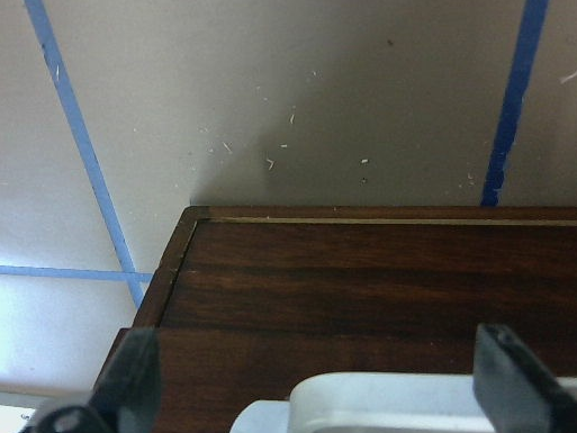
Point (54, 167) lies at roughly 32.4 centimetres from the camera.
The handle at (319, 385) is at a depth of 17.8 centimetres.
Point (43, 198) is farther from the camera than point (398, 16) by 10.4 centimetres.
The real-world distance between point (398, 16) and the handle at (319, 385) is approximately 16.5 centimetres.
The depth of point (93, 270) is 38.4 centimetres.
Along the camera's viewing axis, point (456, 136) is 27.7 centimetres out.
